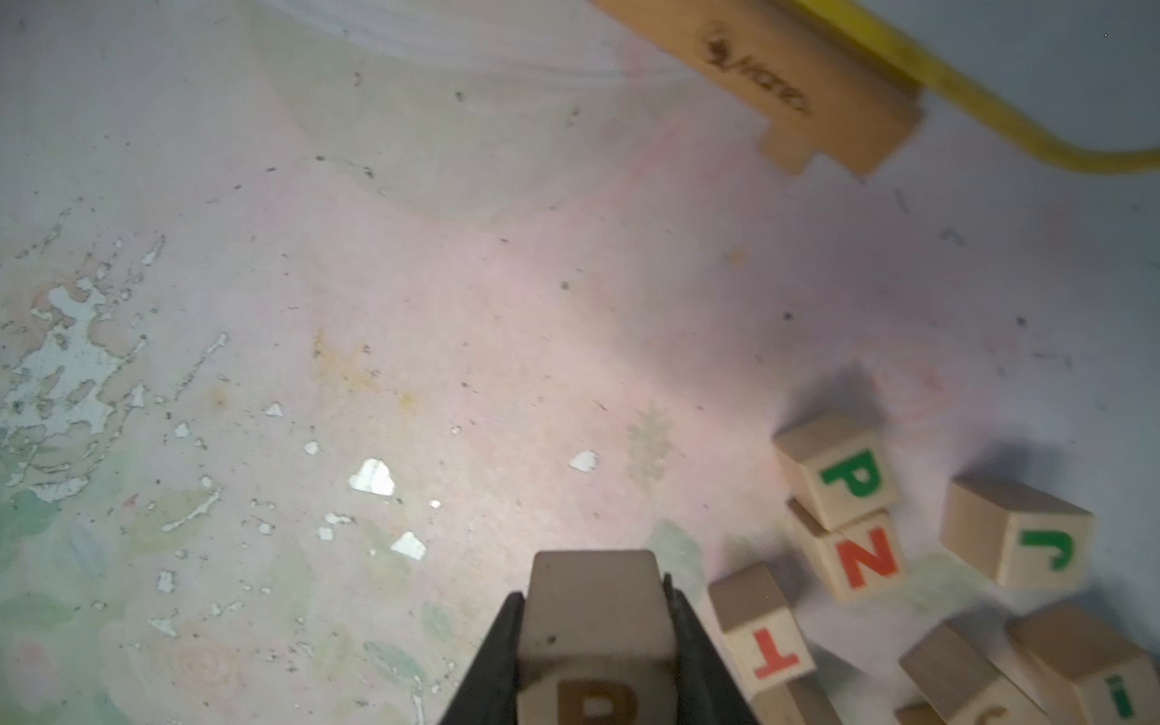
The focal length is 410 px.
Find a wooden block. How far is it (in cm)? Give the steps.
Position in the image: (1017, 532)
Opposite edges: (1005, 585), (1025, 486)
Apparent size = sqrt((1025 - 1005)^2 + (585 - 486)^2) = 101 px
Actual size ≈ 4.0 cm
Distance from the camera = focal length * actual size / apparent size = 410 * 4.0 / 101 = 16.2 cm
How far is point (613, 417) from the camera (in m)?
0.181
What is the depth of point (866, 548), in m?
0.155
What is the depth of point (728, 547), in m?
0.188
